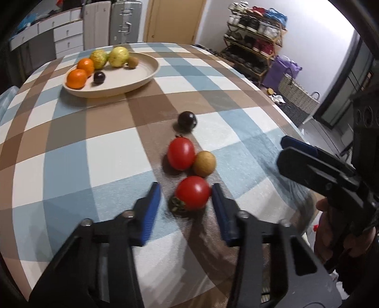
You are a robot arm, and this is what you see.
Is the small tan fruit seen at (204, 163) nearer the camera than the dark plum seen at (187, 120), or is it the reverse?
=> The small tan fruit
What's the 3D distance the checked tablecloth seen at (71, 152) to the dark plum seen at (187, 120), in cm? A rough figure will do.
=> 17cm
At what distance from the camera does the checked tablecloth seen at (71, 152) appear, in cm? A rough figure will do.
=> 15cm
